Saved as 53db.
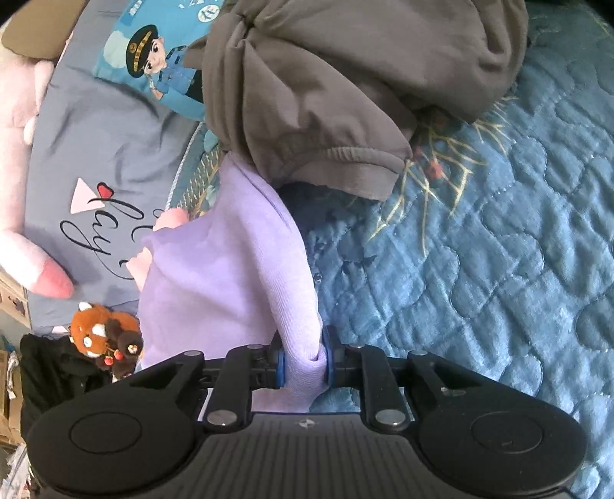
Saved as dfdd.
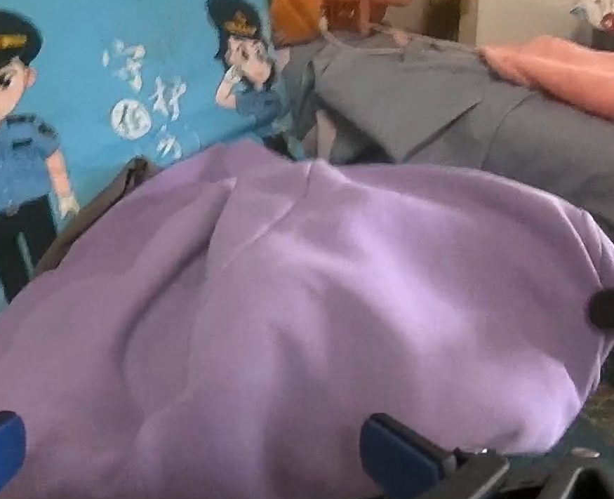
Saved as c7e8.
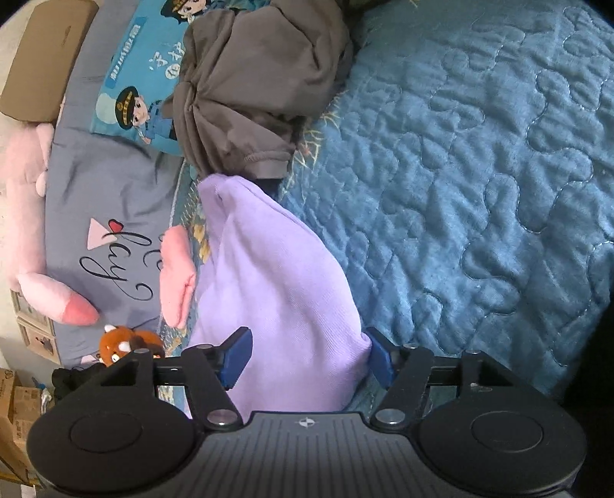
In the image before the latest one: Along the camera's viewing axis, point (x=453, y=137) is 46.5 centimetres out.
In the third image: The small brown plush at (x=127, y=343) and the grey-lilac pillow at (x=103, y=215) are 38.4 centimetres apart.
